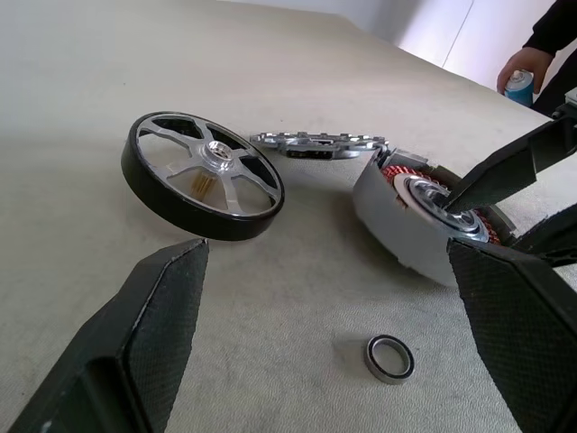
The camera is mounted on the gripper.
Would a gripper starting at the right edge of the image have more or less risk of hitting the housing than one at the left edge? more
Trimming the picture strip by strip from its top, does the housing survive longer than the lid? yes
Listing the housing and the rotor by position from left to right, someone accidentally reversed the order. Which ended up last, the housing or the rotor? the rotor
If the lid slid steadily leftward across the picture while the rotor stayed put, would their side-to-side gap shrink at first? yes
